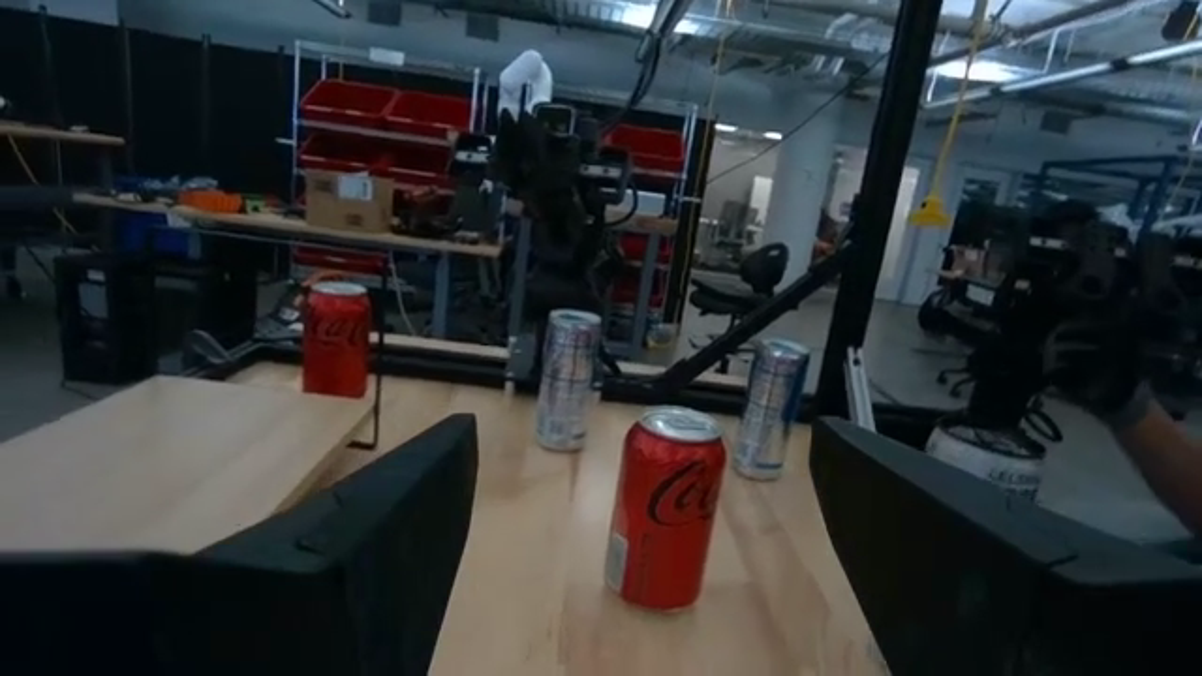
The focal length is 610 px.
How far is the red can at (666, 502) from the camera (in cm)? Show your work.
Physical size ~ 12.7 cm
Edges: (649, 606), (682, 408)
Size in the image = sqrt((682 - 649)**2 + (606 - 408)**2) = 201 px
Depth = focal length * physical size / size in the image = 610 * 12.7 / 201 = 38.5 cm
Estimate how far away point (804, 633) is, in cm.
39.4
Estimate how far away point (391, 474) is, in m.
0.077
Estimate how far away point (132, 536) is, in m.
0.324
